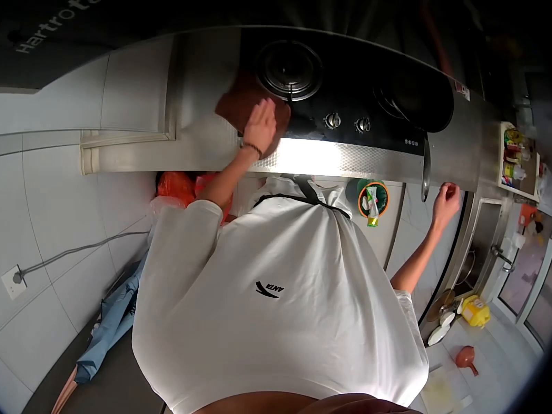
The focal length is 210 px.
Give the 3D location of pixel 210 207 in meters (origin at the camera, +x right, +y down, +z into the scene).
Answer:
(-0.133, 0.001, 0.418)

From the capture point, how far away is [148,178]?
1.156 metres

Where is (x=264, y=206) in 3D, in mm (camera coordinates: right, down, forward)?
(-24, 0, 448)

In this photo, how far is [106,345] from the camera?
416mm

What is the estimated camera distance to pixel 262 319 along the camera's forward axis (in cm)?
20.9

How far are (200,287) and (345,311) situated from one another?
7.36 inches

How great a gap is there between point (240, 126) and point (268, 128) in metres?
0.084

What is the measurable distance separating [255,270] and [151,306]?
14.8 cm

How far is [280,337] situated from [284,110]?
1.938 ft

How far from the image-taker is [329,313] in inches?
9.27

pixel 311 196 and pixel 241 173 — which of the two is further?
pixel 311 196

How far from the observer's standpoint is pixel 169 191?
3.661 feet

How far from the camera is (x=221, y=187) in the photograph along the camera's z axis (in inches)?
19.24

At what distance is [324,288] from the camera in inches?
10.72

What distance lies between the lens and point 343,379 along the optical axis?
6.21 inches

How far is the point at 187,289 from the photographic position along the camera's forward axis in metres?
0.230

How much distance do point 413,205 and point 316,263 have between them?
138.9 cm

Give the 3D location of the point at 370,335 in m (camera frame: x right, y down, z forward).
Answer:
(0.126, 0.163, 0.217)

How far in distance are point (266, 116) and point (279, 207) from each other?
29.6 cm
